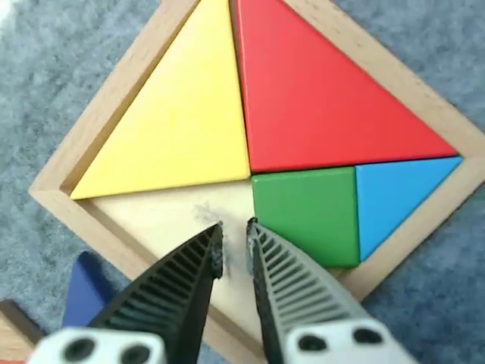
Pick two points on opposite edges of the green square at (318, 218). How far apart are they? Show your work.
Physical size ≈ 3.3 cm
Opposite edges: (260, 223), (356, 216)
Size in the image = √((356 - 260)² + (223 - 216)²) = 96 px
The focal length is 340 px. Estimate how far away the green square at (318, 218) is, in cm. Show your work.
Depth = focal length × physical size / size in the image = 340 × 3.3 / 96 = 11.7 cm
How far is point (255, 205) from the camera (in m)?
0.12
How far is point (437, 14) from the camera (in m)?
0.12
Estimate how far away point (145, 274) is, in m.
0.10
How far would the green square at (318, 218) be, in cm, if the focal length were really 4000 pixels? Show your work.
Depth = focal length × physical size / size in the image = 4000 × 3.3 / 96 = 137.5 cm
